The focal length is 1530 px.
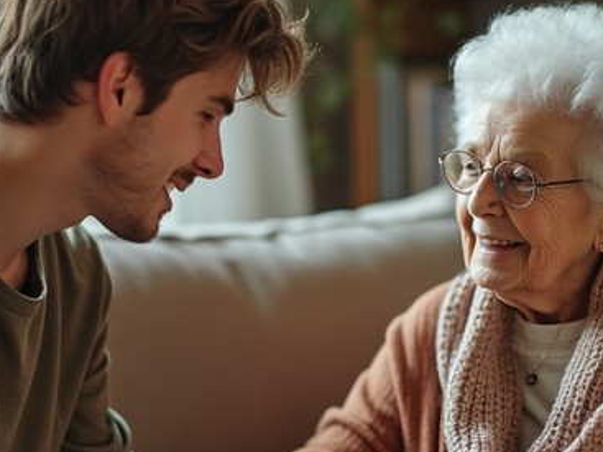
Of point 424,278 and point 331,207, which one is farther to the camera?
point 331,207

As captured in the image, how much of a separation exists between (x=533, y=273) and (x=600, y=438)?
22 cm

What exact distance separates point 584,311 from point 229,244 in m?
0.64

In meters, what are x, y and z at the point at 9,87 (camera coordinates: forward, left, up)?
(1.50, 0.28, 0.13)

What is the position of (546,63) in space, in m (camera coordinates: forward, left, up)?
(1.84, -0.29, 0.19)

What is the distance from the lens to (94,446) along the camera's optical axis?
5.82 ft

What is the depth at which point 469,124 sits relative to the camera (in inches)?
75.7

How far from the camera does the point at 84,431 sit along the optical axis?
176 cm

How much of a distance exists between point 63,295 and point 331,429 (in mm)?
441

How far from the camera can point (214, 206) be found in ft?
10.5

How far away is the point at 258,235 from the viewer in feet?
7.83

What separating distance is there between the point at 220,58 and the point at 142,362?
0.68 m

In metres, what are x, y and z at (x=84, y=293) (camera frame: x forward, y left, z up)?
(1.72, 0.24, -0.08)

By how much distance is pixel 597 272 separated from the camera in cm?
190

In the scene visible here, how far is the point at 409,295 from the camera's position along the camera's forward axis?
235 centimetres

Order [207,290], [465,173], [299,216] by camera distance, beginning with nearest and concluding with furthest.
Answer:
1. [465,173]
2. [207,290]
3. [299,216]

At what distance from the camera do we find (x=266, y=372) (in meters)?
2.21

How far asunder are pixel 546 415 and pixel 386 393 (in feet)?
0.69

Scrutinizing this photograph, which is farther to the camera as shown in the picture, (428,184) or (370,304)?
(428,184)

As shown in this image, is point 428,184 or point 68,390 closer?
point 68,390

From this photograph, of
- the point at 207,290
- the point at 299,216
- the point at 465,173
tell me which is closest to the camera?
the point at 465,173

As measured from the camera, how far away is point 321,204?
3752 millimetres

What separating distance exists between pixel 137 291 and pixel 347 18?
1324mm
